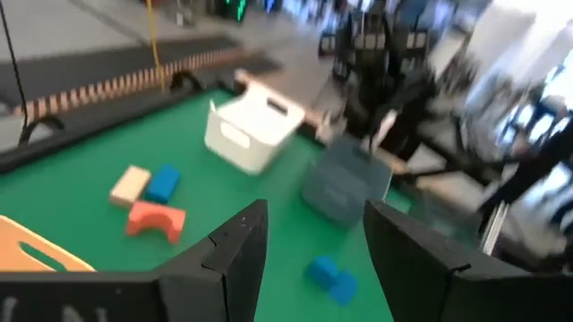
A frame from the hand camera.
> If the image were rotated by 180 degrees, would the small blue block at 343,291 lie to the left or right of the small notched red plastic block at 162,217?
Left.
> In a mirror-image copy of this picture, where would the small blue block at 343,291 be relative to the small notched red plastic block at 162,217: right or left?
Left.
